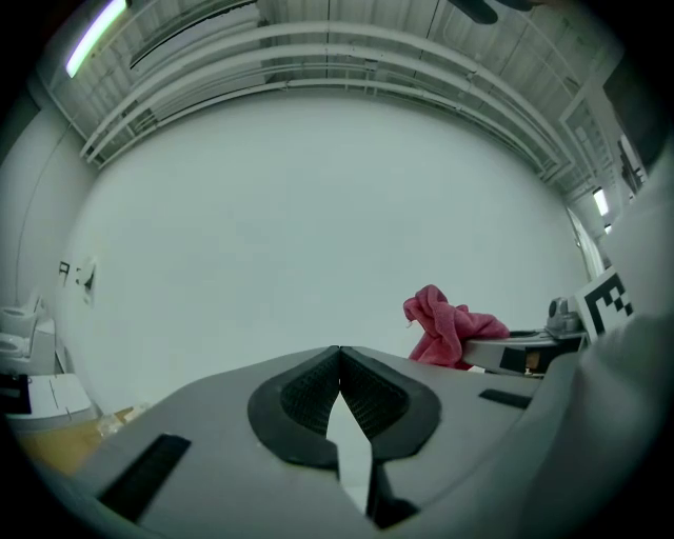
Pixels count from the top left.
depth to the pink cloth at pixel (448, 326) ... 0.136 metres.
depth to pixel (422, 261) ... 0.450 metres.
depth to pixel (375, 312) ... 0.400 metres.
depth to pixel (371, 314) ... 0.398 metres.
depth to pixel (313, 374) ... 0.075 metres.
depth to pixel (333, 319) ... 0.388 metres.
